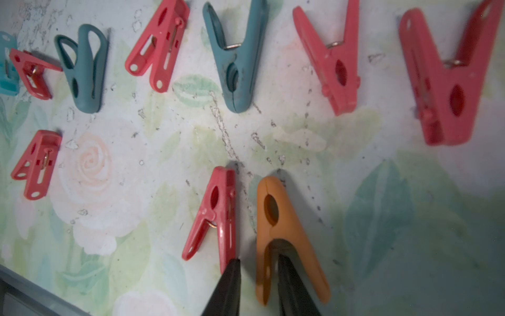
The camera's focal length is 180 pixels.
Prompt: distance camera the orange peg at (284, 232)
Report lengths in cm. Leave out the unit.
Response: 8.2

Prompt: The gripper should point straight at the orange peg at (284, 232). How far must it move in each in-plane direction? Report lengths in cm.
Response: right 1.3 and up 2.4

